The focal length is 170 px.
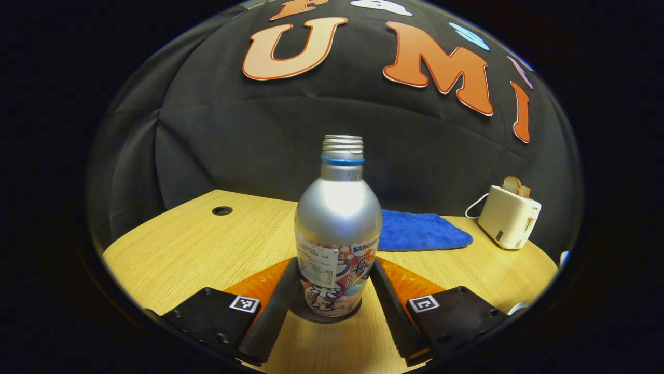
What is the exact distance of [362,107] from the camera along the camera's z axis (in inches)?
13.10

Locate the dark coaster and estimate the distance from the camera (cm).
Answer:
(302, 311), 12.9 cm

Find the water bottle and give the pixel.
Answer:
(337,234)

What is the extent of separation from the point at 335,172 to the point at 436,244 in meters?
0.302

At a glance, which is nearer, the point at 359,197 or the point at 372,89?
the point at 359,197

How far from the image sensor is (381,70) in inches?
11.20

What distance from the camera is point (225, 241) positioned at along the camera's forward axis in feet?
0.768

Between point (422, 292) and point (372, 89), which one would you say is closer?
point (422, 292)

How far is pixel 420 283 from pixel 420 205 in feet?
1.317

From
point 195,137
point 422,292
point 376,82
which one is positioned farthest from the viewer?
point 195,137

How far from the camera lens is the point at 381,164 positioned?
0.387 metres

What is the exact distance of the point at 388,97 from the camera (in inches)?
12.38

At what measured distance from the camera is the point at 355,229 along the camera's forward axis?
3.45 inches

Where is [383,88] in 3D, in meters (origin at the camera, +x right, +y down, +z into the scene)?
(0.119, -0.269, 0.305)

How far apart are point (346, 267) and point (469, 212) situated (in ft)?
1.892

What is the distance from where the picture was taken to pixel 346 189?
0.093m

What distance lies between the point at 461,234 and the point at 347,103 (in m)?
0.439

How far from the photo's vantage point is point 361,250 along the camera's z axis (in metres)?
0.092

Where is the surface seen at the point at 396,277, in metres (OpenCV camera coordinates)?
(0.046, 0.071, 0.098)
